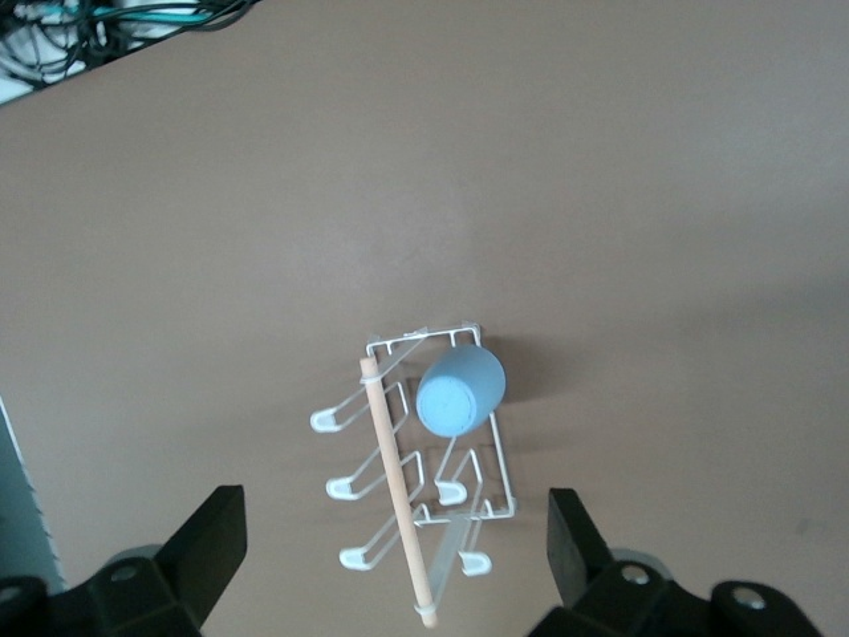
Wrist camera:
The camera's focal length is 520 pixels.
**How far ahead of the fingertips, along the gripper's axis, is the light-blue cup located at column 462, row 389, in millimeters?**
259 mm

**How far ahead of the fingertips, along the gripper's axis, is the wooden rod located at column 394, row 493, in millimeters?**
268 mm

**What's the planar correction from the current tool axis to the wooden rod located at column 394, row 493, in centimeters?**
left 1.9 cm; down 10.7 cm

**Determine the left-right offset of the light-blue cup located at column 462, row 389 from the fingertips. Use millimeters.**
right 37 mm

